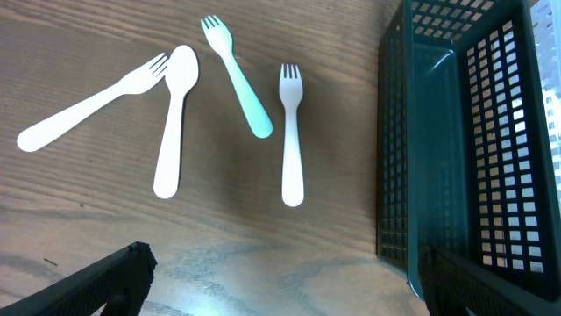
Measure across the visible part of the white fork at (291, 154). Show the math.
True span ~ 15.8 cm
Endpoints: (290, 65), (292, 206)
Span in pixels = sqrt((292 - 290)**2 + (206 - 65)**2) = 141 px
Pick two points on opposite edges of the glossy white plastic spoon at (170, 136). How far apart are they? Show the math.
True span ~ 16.6 cm
Endpoints: (159, 196), (187, 45)
Span in pixels = sqrt((187 - 159)**2 + (196 - 45)**2) = 154 px
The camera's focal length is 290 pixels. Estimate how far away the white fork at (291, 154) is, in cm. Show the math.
Depth = focal length * true span / span in pixels = 290 * 15.8 / 141 = 32.5 cm
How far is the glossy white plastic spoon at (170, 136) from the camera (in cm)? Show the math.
Depth = focal length * true span / span in pixels = 290 * 16.6 / 154 = 31.3 cm
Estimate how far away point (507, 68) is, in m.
0.28
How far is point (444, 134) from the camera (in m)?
0.33
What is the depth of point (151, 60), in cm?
30.7
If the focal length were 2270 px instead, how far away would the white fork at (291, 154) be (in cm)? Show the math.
Depth = focal length * true span / span in pixels = 2270 * 15.8 / 141 = 254.4 cm
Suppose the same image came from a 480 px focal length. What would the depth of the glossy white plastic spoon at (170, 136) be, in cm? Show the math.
Depth = focal length * true span / span in pixels = 480 * 16.6 / 154 = 51.7 cm
